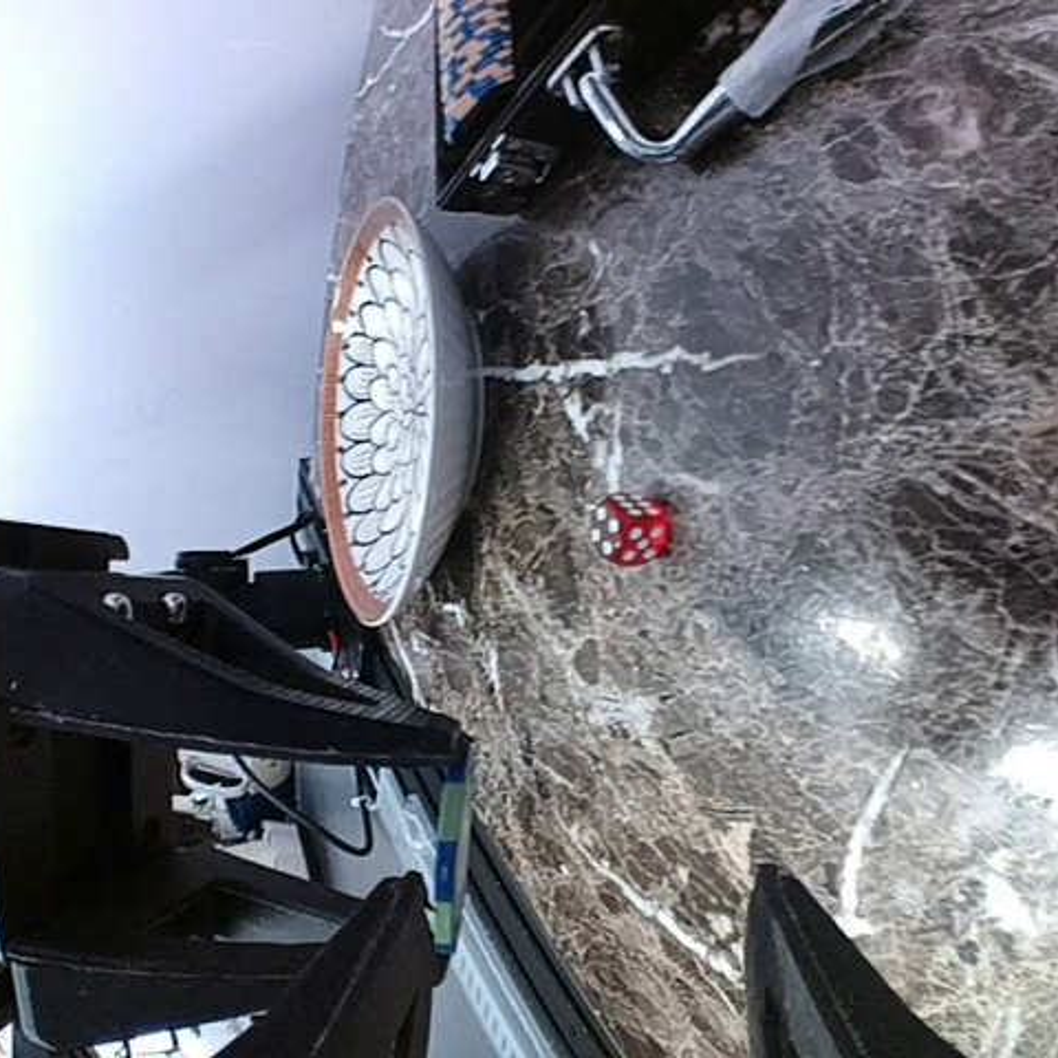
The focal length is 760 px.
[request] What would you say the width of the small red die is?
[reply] About 22 millimeters.
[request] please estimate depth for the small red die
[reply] About 203 millimeters.
